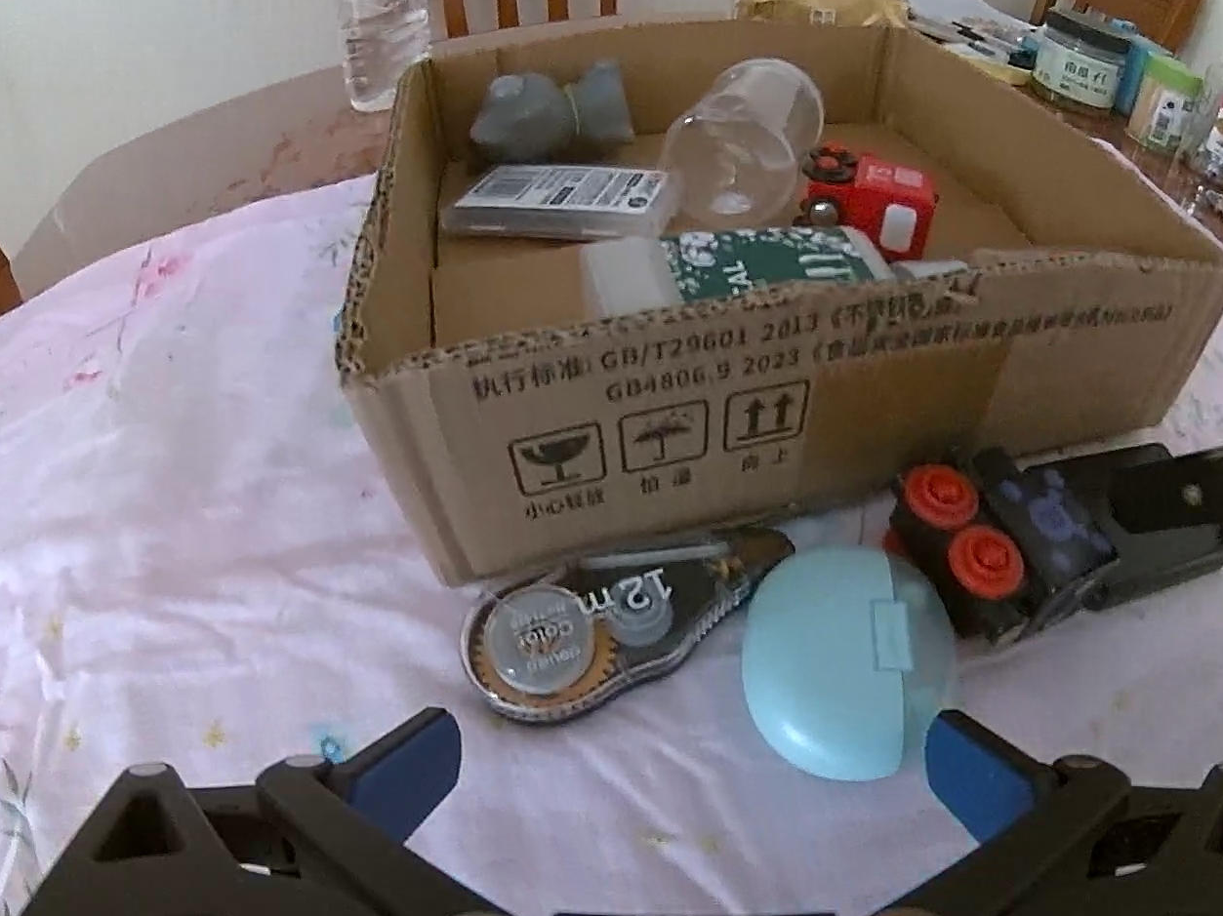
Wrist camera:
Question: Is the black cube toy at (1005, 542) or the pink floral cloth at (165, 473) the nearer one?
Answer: The black cube toy.

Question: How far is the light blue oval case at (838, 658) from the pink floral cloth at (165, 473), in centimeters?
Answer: Roughly 22.7 cm.

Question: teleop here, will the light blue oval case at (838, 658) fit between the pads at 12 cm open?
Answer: Yes.

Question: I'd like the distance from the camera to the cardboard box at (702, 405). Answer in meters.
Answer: Roughly 0.155 m.

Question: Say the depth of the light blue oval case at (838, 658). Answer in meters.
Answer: Roughly 0.157 m.

